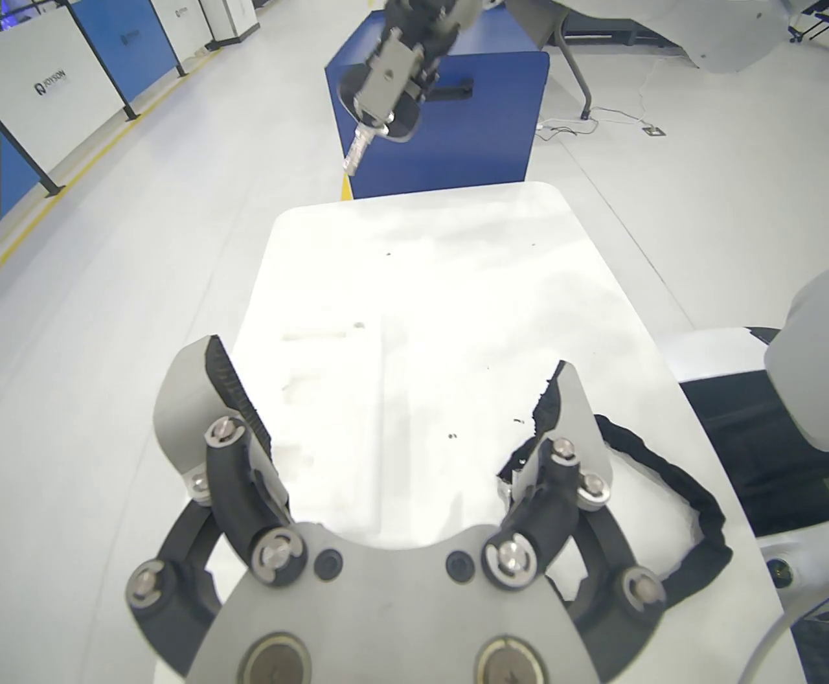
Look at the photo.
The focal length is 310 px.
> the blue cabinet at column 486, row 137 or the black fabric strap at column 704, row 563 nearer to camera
black fabric strap
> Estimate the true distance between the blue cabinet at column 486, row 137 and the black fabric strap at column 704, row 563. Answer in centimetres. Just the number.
72.9
